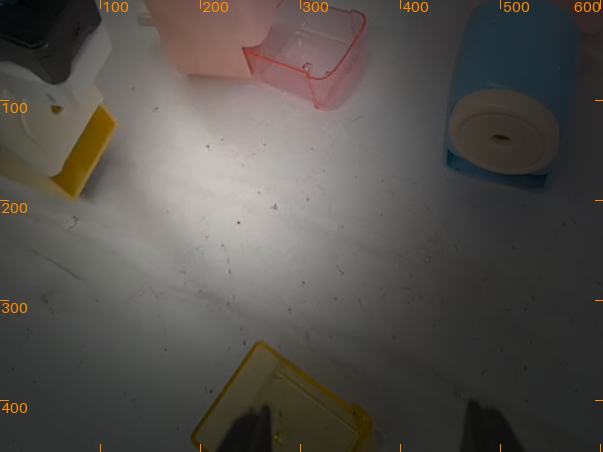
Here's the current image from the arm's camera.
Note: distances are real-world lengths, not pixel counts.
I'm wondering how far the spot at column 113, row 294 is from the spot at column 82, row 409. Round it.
0.05 metres
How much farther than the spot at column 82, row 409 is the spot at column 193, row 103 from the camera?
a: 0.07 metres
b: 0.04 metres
a
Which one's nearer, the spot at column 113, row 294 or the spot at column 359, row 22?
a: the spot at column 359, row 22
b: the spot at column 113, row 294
b
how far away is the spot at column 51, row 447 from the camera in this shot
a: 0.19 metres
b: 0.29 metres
b
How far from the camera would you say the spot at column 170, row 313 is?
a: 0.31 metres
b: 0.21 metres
a
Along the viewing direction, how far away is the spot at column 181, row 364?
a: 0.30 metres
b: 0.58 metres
a
